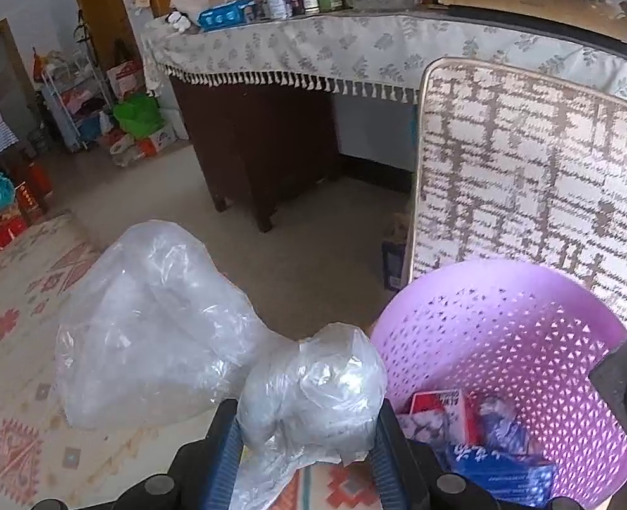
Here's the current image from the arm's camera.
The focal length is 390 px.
The surface at [256, 486] sits 0.4 feet from the camera.
Between the surface at [292, 271] and the surface at [92, 95], the greater distance from the camera belongs to the surface at [92, 95].
The surface at [111, 61] appears at a camera distance of 10.0 feet.
Seen from the camera, of the surface at [400, 187] and the surface at [327, 270] the further one is the surface at [400, 187].
The range from the camera to the surface at [19, 288] is 1.4 feet.
As the crow flies, the surface at [19, 288] to the surface at [92, 95] is 12.0 feet.
